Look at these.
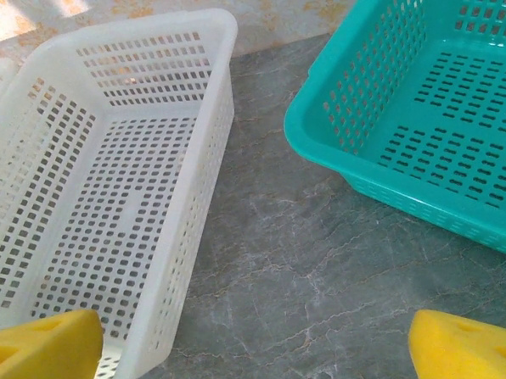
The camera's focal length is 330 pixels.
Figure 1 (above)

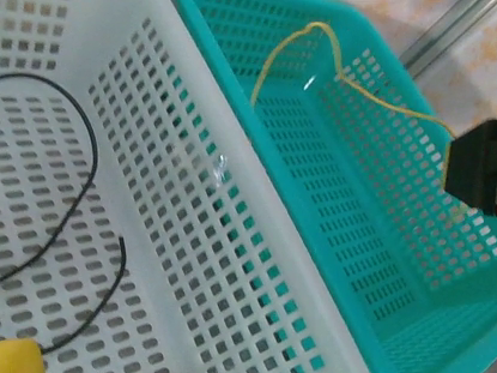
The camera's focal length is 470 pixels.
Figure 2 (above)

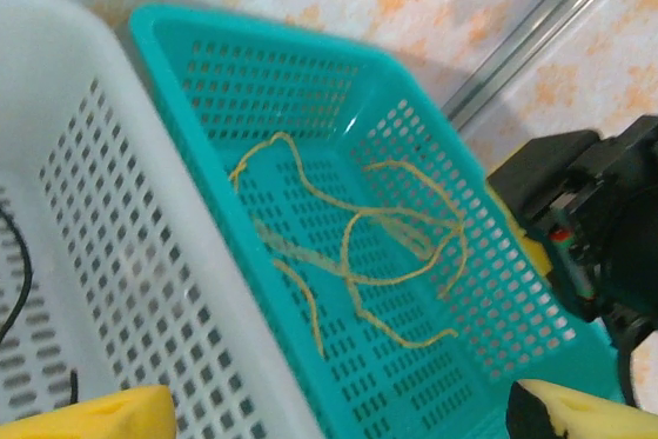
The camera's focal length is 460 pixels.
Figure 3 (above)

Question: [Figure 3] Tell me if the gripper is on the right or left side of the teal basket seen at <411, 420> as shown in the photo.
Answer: Left

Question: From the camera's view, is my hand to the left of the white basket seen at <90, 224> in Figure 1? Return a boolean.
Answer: False

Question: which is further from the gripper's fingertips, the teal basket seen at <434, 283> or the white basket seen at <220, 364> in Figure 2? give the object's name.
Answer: The teal basket

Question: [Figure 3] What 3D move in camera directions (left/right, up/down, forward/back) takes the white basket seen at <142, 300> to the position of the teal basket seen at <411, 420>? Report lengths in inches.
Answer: 5.7 in to the right, 4.1 in down and 4.6 in forward

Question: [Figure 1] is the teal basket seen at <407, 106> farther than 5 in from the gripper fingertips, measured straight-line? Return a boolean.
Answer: True

